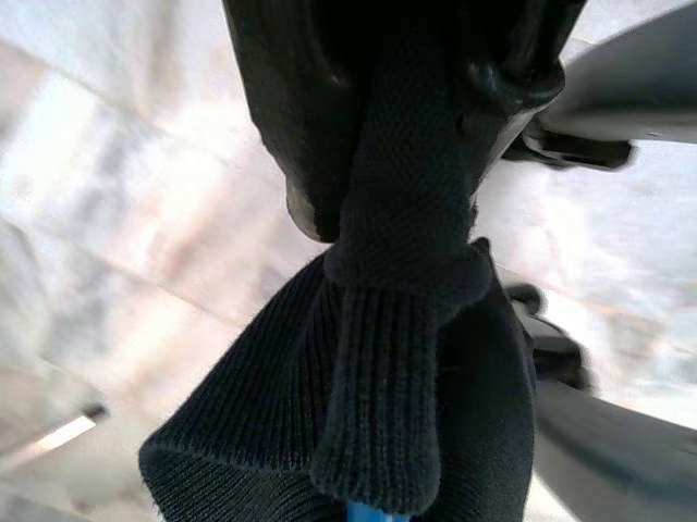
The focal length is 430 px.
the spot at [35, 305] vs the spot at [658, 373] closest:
spot at [658, 373]
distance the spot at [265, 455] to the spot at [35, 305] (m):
0.980
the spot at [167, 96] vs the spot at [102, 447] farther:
spot at [102, 447]
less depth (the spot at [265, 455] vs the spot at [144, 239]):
spot at [265, 455]
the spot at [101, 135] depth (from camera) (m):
0.756
